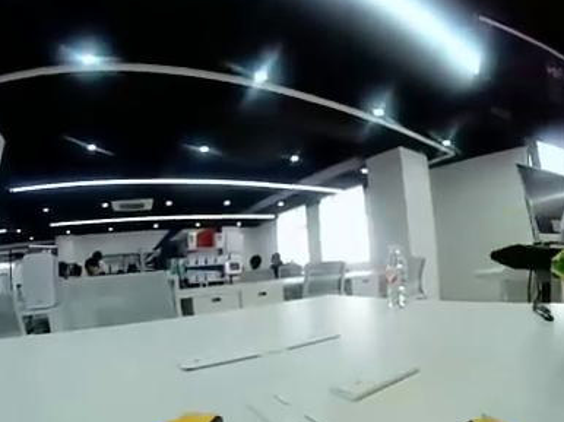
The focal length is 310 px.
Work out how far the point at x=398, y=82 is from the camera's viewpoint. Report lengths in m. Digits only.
2.93
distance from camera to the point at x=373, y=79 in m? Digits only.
2.92
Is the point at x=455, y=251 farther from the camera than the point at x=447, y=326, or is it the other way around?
point at x=455, y=251
